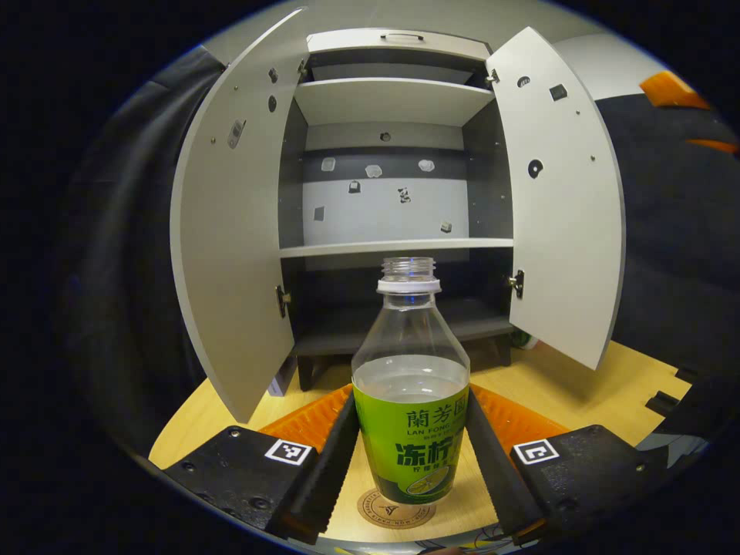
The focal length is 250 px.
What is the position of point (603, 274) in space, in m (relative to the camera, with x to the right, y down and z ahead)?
(0.284, -0.007, 0.202)

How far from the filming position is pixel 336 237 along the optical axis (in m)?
0.659

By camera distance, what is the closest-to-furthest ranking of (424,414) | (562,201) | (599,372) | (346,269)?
(424,414), (562,201), (599,372), (346,269)

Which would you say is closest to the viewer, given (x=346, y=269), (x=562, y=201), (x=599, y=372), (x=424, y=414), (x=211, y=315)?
(x=424, y=414)

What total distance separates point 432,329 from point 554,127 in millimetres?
399

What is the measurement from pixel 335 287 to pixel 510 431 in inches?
23.81

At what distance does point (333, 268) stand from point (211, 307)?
444mm

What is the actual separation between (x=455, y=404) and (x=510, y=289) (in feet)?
1.384

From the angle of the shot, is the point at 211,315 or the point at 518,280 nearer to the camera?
the point at 211,315

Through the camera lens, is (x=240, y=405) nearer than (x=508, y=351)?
Yes

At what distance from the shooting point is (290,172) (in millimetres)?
494

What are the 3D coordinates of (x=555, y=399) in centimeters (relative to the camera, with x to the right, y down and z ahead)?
(33.3, 26.5, 30.7)

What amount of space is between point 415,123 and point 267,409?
900 millimetres

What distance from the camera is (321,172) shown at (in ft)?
2.036

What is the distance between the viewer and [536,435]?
6.4cm

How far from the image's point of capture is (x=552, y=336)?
0.306m

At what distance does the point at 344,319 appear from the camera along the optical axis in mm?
562

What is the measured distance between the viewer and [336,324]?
54.2 cm

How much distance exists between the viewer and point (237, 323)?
25.7 cm

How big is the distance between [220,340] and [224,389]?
0.058m

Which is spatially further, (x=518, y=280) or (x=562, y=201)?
(x=518, y=280)

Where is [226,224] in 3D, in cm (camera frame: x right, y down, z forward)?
(-16.6, -6.7, 24.0)

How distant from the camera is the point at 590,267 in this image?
0.225 m
